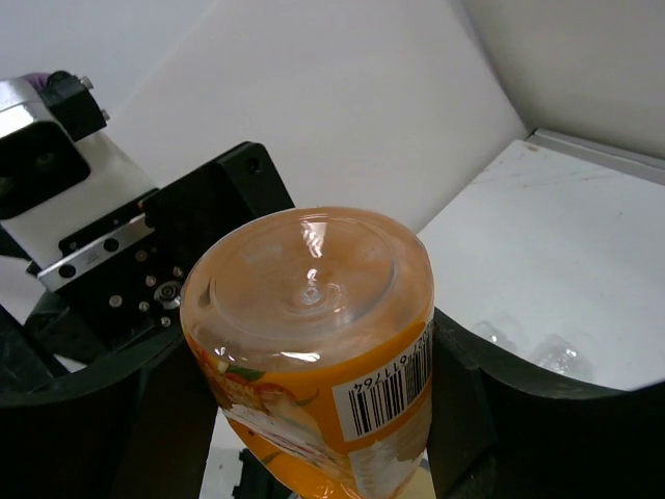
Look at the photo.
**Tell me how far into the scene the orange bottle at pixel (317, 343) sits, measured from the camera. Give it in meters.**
0.091

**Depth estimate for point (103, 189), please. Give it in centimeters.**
17.7

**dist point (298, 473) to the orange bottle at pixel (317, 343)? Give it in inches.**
2.2

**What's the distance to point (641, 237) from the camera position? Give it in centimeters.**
54.6

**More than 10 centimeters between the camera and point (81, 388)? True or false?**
False

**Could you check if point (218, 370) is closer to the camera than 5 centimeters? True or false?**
False

